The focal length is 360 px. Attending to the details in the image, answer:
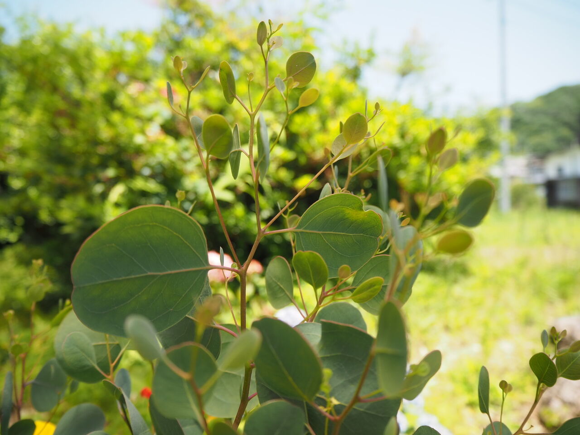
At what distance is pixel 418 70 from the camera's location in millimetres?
4090

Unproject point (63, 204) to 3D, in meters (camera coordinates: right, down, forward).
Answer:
(-1.27, -0.07, 2.02)

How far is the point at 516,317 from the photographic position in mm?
2225

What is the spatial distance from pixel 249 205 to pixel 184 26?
5.61 feet

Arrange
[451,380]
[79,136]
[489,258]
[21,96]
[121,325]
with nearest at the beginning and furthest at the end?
1. [121,325]
2. [451,380]
3. [79,136]
4. [21,96]
5. [489,258]

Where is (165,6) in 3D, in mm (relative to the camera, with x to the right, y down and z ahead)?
(-984, -1672, 2857)

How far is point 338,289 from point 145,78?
2.41 m

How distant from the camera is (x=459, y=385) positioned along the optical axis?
1.53 meters

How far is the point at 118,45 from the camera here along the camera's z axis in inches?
87.7

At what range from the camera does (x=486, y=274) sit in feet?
9.56

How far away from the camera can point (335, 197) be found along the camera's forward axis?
9.3 inches

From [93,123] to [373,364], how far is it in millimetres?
2222

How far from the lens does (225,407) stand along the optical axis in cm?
21

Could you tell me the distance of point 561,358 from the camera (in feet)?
0.84

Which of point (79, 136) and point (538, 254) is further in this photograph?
point (538, 254)

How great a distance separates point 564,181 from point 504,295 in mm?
13944

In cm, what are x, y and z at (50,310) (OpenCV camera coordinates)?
(-151, 59, 228)

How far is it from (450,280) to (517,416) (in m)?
1.37

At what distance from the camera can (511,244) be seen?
4.37m

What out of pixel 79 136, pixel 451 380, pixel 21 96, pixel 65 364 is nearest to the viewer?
pixel 65 364

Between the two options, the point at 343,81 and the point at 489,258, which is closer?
the point at 343,81

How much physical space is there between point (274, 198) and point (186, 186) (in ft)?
1.50

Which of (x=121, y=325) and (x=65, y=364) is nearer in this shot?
(x=121, y=325)
